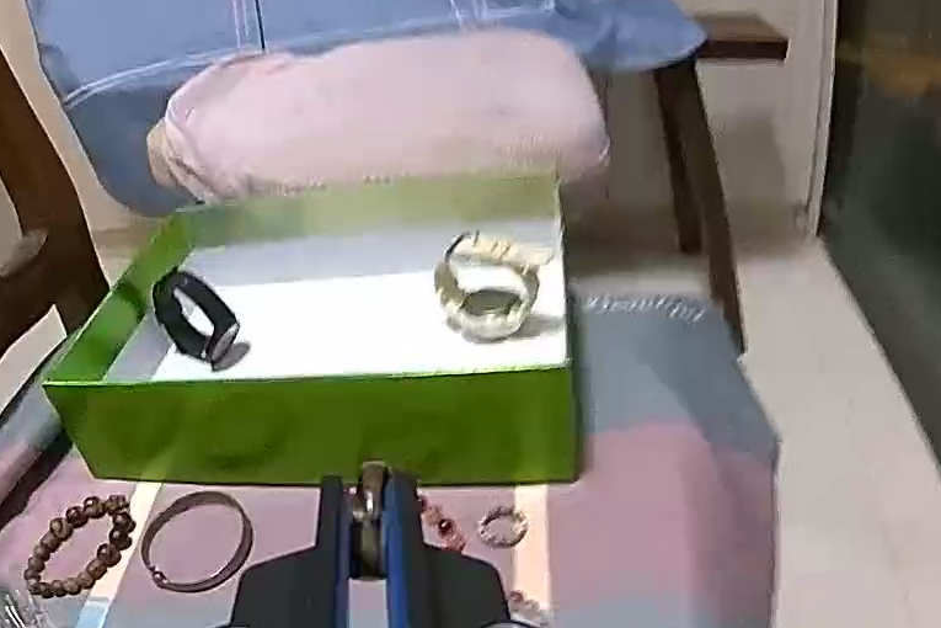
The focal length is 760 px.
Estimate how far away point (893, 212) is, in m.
0.968
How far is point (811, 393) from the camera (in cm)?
94.8
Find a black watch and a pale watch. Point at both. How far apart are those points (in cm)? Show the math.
Black watch: at (199, 323), depth ~ 52.3 cm
Pale watch: at (488, 296), depth ~ 46.7 cm
Offset in the image plane ~ 19.4 cm
Depth offset = 52.3 - 46.7 = 5.6 cm
Straight-line distance = sqrt(offset in the image plane**2 + depth offset**2) = sqrt(19.4**2 + 5.6**2) = 20.2 cm
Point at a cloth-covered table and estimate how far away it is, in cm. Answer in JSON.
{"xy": [642, 493], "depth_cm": 33.6}
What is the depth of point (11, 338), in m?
0.443
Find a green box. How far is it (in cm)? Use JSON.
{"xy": [322, 425], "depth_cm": 35.8}
